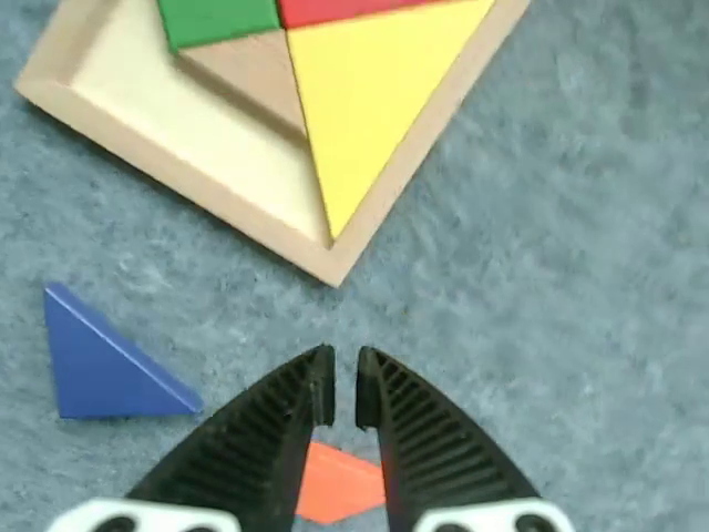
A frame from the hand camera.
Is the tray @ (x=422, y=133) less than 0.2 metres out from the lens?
yes

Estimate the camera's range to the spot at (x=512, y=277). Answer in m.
0.177 metres

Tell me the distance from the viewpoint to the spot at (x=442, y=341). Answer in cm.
17.8 centimetres

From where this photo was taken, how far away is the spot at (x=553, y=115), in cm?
17.2 centimetres

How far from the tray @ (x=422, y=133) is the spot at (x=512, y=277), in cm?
5.9 centimetres

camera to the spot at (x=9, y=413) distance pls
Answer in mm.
176 millimetres

